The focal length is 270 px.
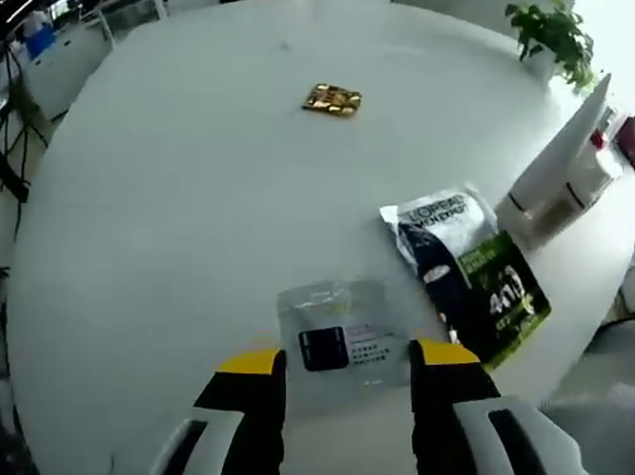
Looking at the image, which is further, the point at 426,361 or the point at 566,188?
the point at 566,188

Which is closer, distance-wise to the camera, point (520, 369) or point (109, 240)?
point (520, 369)

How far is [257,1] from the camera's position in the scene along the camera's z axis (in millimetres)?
602

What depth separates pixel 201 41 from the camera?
0.399 m

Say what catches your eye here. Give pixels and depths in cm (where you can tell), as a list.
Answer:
- small gold packet (331, 99): 28.9 cm
- clear sachet (339, 342)
- potted plant (552, 35)

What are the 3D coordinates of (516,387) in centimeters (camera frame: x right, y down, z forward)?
(15.6, 12.6, 14.3)

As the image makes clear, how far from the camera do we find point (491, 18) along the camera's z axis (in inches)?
58.44

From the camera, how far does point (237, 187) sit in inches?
8.66

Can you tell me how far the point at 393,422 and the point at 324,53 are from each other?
49.0 cm

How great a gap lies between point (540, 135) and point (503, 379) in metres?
0.424

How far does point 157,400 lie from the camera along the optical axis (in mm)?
133

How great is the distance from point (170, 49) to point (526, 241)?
26.73 inches

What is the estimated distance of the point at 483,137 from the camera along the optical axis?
0.288 metres

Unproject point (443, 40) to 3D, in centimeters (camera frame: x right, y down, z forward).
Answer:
(33.1, -53.0, 51.1)

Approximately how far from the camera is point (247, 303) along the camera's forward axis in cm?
17.3

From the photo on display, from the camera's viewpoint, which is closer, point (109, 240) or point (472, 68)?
point (109, 240)

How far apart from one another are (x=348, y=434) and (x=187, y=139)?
0.299 meters

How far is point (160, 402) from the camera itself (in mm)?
132
